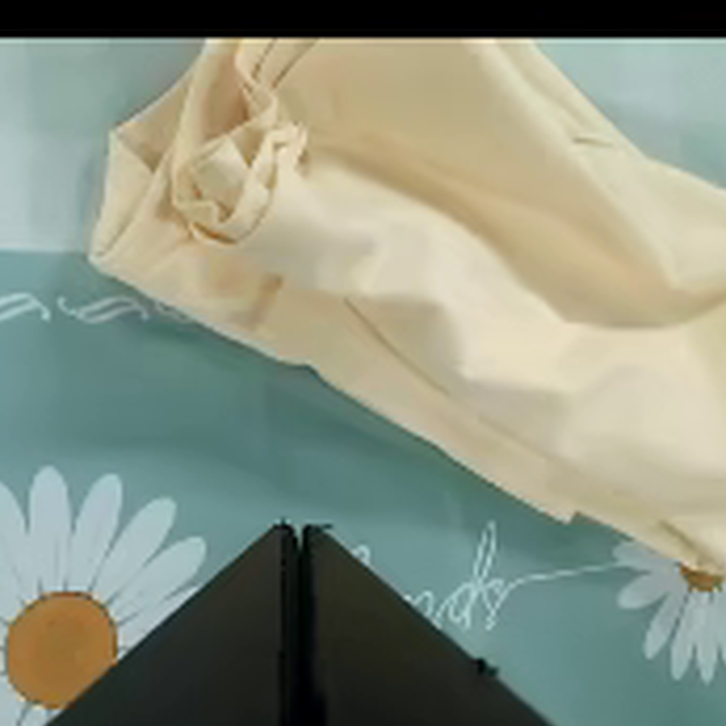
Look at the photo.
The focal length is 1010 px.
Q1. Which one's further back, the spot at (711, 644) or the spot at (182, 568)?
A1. the spot at (711, 644)

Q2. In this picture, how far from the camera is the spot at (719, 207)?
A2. approx. 0.469 meters

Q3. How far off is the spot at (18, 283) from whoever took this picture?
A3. approx. 0.323 meters

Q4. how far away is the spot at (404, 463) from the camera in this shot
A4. approx. 0.398 meters

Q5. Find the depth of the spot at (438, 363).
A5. approx. 0.366 meters

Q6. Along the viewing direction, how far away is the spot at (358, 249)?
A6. approx. 0.336 meters

